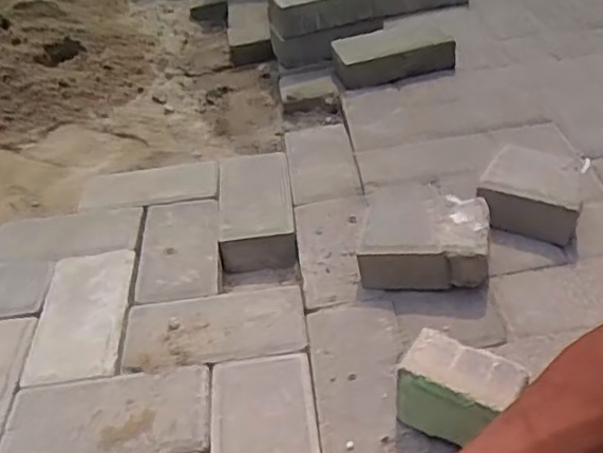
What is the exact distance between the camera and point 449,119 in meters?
1.025

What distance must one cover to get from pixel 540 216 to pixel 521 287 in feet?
0.304

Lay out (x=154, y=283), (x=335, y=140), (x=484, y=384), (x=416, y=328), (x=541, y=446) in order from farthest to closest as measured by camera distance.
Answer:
(x=335, y=140), (x=154, y=283), (x=416, y=328), (x=484, y=384), (x=541, y=446)

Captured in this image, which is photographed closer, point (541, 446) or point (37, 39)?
point (541, 446)

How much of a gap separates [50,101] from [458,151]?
30.53 inches

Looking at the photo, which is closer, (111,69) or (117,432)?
(117,432)

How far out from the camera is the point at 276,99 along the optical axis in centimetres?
120.9

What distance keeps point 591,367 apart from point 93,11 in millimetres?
1473

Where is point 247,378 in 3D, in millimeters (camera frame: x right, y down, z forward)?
(-56, 157, 678)

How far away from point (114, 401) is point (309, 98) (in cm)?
65.2

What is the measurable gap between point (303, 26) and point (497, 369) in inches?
30.58

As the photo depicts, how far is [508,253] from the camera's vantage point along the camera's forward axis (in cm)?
78.0

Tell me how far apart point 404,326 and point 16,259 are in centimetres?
50.4

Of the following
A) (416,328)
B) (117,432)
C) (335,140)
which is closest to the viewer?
(117,432)

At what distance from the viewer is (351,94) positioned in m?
1.106

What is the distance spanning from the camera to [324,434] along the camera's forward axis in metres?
0.636

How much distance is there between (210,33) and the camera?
4.886ft

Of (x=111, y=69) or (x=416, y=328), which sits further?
(x=111, y=69)

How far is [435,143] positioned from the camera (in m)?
0.985

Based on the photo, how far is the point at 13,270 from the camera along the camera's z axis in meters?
0.828

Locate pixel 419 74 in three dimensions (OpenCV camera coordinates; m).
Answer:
(0.200, -0.257, 1.108)

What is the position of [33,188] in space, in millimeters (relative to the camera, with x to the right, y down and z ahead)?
(-443, -63, 1085)

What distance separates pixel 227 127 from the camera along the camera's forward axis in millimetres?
1190
